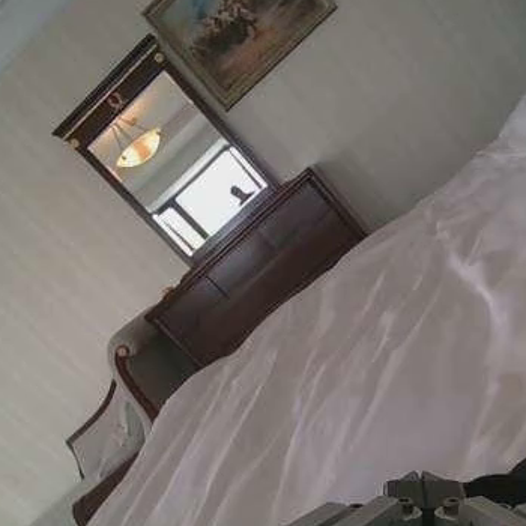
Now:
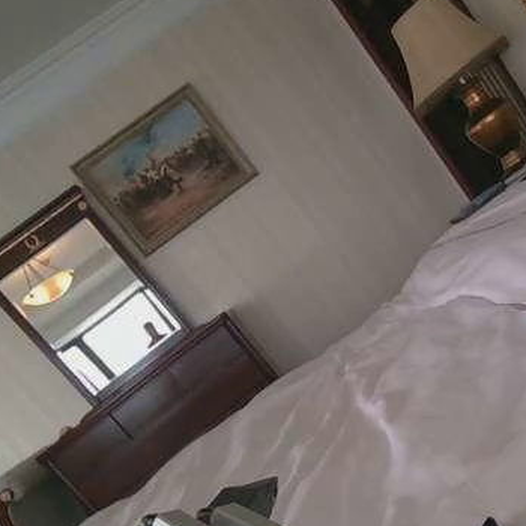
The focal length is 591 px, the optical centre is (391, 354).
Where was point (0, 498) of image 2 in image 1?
[118, 353]
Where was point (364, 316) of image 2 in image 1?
[454, 167]
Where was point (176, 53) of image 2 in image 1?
out of view
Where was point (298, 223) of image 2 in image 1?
[382, 64]
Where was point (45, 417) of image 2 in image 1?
[149, 278]
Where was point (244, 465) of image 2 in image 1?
[334, 329]
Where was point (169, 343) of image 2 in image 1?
[256, 202]
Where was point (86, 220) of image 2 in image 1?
[164, 73]
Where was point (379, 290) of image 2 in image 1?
[471, 138]
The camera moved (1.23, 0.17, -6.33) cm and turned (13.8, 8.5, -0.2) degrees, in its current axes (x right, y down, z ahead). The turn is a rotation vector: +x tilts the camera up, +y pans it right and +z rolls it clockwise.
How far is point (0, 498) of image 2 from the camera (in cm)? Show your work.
Same point in image 1: (118, 353)
Lens distortion: small
Without the rotation = (118, 353) rotated by (-13.8, -8.5, 0.2) degrees = (-8, 504)
Disparity in x = -8 - 0 = -8 px, too small to triangulate
Depth by eye ≈ 255.3 cm
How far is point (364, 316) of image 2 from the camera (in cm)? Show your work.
Same point in image 1: (454, 167)
Lens distortion: small
Without the rotation = (454, 167) rotated by (-13.8, -8.5, 0.2) degrees = (365, 316)
Disparity in x = 365 - 364 = 1 px, too small to triangulate
Depth by eye ≈ 353.4 cm
